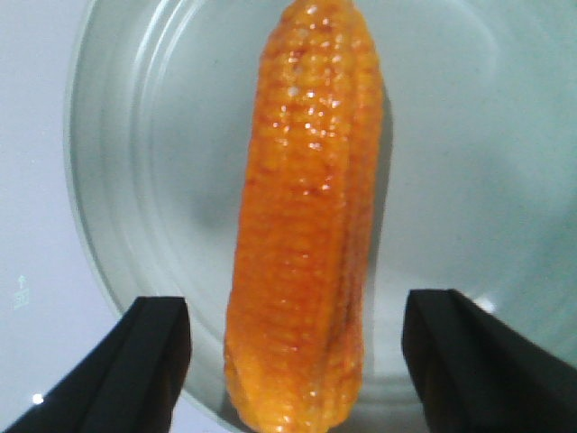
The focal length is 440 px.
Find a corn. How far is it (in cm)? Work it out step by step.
Pixel: (293, 338)
Edges: (241, 211), (370, 221)
Size in the image = sqrt((370 - 241)^2 + (221 - 211)^2) = 129 px
Real size ≈ 3.7 cm
Distance from the camera = focal length * real size / size in the image = 440 * 3.7 / 129 = 12.6 cm
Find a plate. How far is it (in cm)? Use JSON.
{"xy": [478, 207], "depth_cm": 13.8}
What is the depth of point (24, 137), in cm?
19.1
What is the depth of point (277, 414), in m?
0.126
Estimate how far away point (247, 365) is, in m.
0.126
